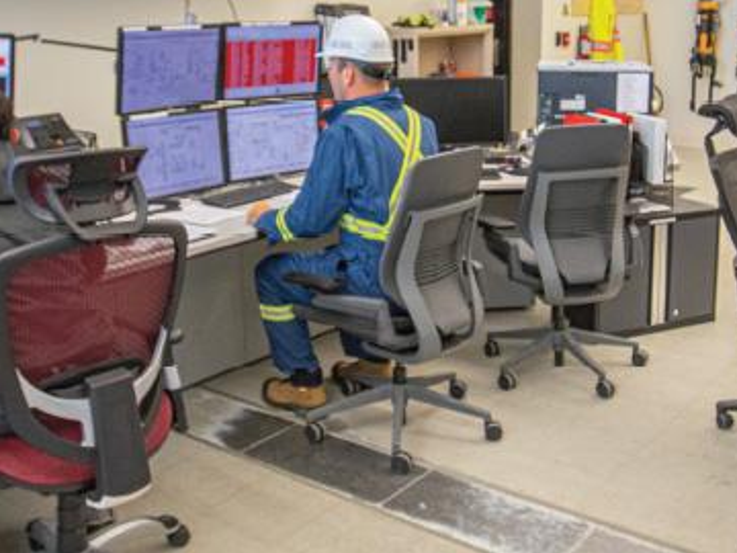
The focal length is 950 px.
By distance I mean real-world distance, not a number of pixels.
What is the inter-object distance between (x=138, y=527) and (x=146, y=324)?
677mm

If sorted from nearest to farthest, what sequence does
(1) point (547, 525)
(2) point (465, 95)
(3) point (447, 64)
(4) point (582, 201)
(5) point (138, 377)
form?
(5) point (138, 377) < (1) point (547, 525) < (4) point (582, 201) < (2) point (465, 95) < (3) point (447, 64)

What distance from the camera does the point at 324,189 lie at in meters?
2.98

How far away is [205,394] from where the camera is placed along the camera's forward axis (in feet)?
12.0

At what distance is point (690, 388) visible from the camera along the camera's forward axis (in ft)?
11.4

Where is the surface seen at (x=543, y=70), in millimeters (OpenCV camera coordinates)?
(770, -907, 4084)

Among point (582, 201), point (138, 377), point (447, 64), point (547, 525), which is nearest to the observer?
point (138, 377)

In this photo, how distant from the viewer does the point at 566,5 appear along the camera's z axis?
284 inches

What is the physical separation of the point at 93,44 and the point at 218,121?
3.07 feet

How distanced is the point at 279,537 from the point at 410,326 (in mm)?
693

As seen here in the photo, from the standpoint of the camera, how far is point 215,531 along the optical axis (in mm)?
2754

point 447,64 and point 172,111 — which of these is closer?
point 172,111

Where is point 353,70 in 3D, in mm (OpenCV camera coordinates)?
(-43, -667, 3088)

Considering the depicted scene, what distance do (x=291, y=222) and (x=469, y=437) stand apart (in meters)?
0.92

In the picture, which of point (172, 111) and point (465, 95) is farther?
point (465, 95)

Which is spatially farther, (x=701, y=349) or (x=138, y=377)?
(x=701, y=349)

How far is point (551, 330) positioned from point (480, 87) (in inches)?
45.3

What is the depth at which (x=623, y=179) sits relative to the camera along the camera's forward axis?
3.32 m

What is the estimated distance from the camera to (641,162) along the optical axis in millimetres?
3802

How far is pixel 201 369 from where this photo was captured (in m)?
3.75

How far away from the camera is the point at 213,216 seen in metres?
3.35

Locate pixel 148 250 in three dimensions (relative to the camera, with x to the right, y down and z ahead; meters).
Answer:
(-0.46, -0.06, 2.17)

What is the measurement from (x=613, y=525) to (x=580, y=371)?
3.67 feet
